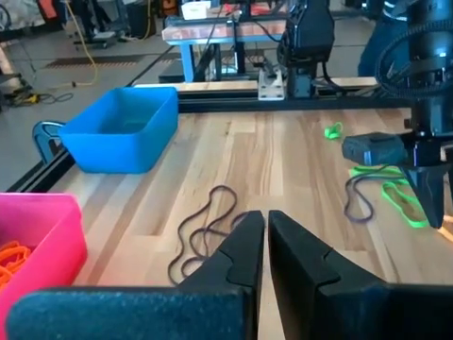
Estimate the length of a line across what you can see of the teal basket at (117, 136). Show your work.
Real size ≈ 17.0 cm
Opposite edges: (59, 130), (175, 130)
Size in pixels = 175 - 59 = 116 px
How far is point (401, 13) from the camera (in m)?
0.283
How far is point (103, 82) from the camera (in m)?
3.599
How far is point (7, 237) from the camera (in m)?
0.325
